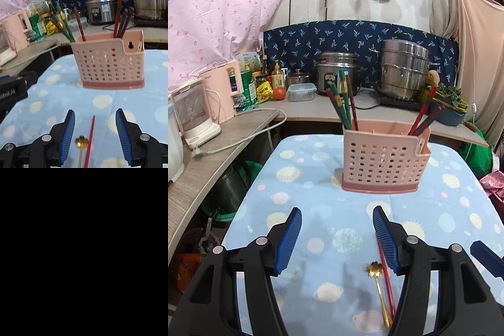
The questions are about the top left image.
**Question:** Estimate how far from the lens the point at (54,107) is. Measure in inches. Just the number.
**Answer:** 14.2

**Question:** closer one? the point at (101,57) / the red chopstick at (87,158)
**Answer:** red chopstick at (87,158)

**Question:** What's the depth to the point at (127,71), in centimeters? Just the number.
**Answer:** 31.7

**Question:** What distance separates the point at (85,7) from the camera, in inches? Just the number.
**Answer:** 43.8

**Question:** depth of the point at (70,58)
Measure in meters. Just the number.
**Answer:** 0.607

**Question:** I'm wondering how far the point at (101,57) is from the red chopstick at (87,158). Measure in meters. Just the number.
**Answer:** 0.231

